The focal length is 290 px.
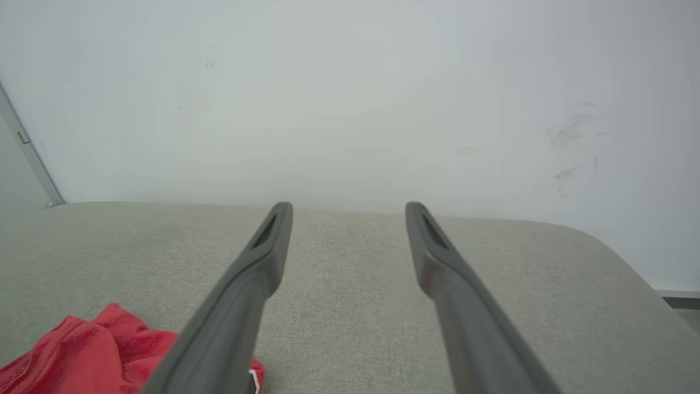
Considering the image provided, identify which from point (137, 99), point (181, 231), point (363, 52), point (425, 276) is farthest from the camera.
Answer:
point (137, 99)

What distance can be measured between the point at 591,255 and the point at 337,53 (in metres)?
0.541

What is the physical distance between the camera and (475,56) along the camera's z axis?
1.708 ft

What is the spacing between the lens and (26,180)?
0.783 meters

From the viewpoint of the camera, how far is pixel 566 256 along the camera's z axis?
39.5 cm

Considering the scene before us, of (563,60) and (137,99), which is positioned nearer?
(563,60)

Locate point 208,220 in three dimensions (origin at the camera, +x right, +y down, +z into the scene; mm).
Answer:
(-250, 42, 497)

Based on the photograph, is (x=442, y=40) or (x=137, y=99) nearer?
(x=442, y=40)

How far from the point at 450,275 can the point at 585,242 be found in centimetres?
49.2

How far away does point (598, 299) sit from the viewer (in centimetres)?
32.4

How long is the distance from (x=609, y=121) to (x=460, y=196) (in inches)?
12.15

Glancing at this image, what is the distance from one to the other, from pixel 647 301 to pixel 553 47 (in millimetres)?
424

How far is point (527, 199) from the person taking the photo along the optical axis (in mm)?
634

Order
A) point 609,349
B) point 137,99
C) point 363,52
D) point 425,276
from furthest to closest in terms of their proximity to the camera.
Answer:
point 137,99
point 363,52
point 609,349
point 425,276

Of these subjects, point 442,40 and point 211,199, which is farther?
point 211,199

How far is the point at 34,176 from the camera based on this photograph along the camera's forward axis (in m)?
0.804

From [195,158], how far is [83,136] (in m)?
0.346

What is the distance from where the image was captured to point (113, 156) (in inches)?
29.86

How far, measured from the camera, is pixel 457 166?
625 mm

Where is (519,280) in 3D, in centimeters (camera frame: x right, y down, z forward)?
(20.8, 10.3, 35.0)

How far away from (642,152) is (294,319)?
2.371ft

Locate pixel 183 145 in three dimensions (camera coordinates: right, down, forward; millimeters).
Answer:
(-419, -130, 703)

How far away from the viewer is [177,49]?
593 mm
